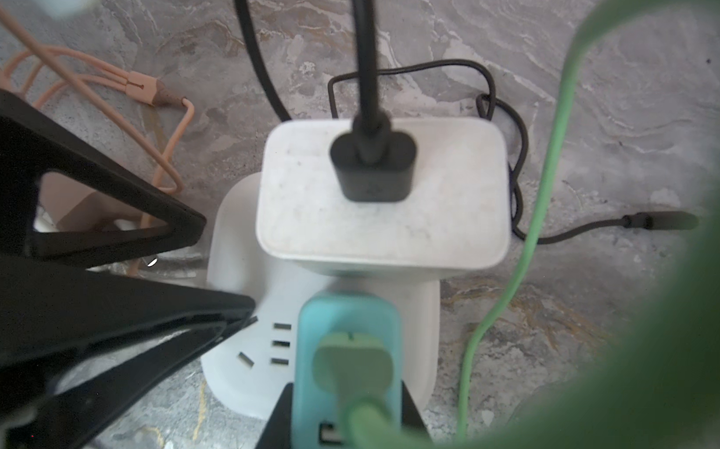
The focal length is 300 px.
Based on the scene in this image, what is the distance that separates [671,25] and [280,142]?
21.1 cm

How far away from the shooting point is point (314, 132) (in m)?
0.069

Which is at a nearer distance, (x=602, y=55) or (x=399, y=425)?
(x=399, y=425)

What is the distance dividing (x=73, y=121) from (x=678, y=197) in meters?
0.335

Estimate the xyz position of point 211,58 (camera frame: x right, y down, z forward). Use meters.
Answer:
(-0.093, -0.097, 0.177)

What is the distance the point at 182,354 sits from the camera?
94 mm

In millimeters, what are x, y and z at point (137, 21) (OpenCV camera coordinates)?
(-149, -128, 186)

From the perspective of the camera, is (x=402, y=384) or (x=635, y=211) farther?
(x=635, y=211)

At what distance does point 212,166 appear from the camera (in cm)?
16.4

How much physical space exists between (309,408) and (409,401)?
0.098ft

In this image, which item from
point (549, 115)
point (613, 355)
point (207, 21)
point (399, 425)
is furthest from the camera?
point (207, 21)

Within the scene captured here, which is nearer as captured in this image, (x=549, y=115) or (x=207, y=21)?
(x=549, y=115)

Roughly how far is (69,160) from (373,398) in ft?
0.381

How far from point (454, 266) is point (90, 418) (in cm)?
10.4

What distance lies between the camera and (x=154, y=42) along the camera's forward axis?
7.16 inches

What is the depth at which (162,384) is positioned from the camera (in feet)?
0.468

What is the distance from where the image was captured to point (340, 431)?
2.57 inches

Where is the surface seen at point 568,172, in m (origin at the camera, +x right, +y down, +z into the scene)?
(0.100, -0.024, 0.153)

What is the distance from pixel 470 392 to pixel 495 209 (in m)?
0.106

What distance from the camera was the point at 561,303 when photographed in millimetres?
142

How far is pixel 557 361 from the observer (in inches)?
5.43

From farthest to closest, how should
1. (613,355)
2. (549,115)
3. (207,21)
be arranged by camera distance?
1. (207,21)
2. (549,115)
3. (613,355)

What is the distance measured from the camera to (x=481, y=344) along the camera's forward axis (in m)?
0.140
